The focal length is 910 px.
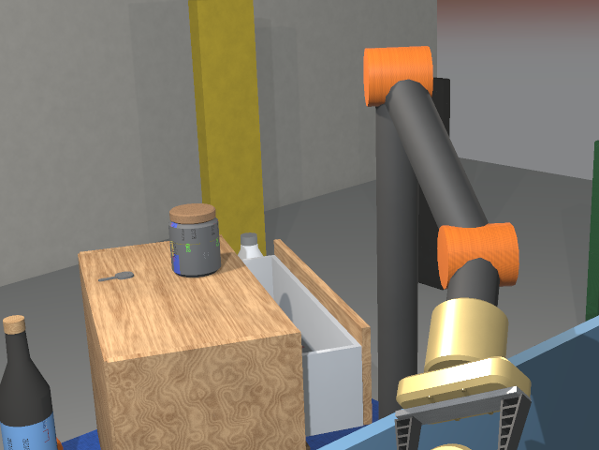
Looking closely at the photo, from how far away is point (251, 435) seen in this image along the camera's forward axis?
3.787ft

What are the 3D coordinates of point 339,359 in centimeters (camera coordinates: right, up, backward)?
(5.2, -17.6, -118.8)

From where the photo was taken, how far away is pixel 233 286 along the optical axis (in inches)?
51.68

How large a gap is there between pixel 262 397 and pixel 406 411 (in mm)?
386

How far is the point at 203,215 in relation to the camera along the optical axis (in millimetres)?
1333

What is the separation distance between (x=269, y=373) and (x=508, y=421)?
468 mm

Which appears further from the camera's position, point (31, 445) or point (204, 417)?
point (31, 445)

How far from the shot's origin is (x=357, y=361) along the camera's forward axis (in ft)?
3.928

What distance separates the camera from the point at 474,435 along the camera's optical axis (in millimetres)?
1062

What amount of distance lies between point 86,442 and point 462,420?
76.9 cm

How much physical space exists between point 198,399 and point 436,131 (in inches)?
18.18

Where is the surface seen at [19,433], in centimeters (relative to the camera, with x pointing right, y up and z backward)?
(-40.4, -30.0, -130.8)

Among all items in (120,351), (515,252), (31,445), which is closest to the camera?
(515,252)

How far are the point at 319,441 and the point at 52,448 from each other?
441 mm

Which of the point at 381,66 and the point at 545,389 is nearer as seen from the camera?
the point at 381,66

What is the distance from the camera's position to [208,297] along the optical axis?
4.173 ft

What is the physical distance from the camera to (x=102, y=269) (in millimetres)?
1411

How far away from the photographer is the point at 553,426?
3.845 feet

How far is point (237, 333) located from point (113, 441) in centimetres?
19.9

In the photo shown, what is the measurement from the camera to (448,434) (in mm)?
1028

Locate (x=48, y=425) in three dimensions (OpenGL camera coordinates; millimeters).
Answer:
(-369, -293, -1330)

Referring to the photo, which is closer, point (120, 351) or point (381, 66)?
point (381, 66)

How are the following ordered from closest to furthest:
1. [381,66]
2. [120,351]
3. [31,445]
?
[381,66], [120,351], [31,445]
